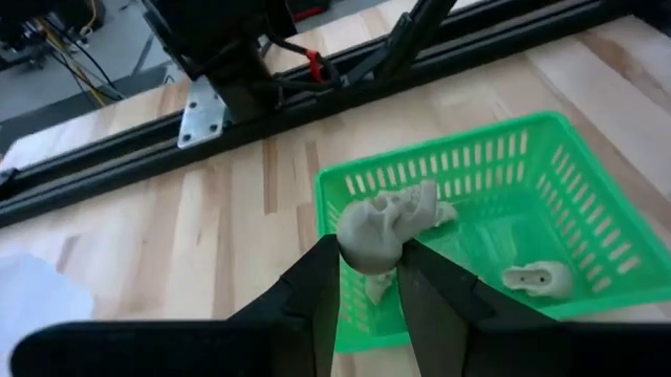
(1) distance from camera to the bright green tray at <545, 172>, in cm? Digits only.
Solution: 21.1
(2) Which is closest to the camera between the spot at pixel <450, 147> and the pale cream-green skull at <383, 222>?
Solution: pale cream-green skull at <383, 222>
(3) Which is nearer in depth, the spot at pixel <522, 213> or the spot at pixel <315, 163>?
Solution: spot at pixel <522, 213>
(4) In this image, which is closer: the spot at pixel <407, 136> or the spot at pixel <418, 290>?
Solution: spot at pixel <418, 290>
(5) Give me the range from the camera to the spot at pixel <477, 124>. Use cm. Digits only.
Solution: 27.9
(6) For this image, determine the depth of the spot at pixel <137, 266>. Use cm. Digits only.
Solution: 29.1
